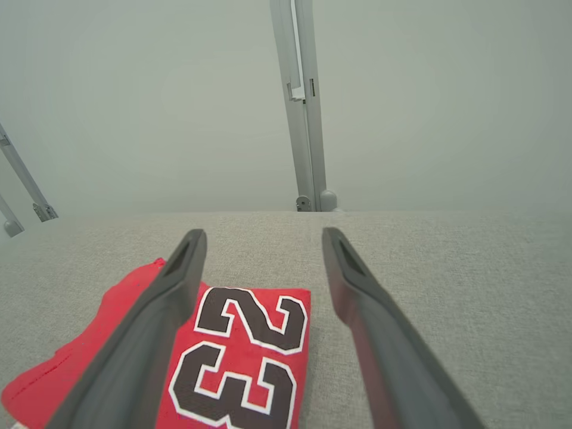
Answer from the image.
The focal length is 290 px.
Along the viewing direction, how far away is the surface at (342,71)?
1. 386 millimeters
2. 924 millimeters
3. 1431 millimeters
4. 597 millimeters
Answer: 4
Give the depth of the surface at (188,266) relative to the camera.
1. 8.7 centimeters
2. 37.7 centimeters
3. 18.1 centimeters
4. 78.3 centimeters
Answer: 1
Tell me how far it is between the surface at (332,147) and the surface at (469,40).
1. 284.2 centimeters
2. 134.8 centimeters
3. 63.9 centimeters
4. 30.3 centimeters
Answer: 4
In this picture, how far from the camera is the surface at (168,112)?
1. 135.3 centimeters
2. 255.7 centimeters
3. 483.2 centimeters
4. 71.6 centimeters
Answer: 4
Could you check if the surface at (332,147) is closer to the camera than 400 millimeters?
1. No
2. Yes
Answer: 1
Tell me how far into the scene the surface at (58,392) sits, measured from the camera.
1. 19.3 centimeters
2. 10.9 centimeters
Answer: 1
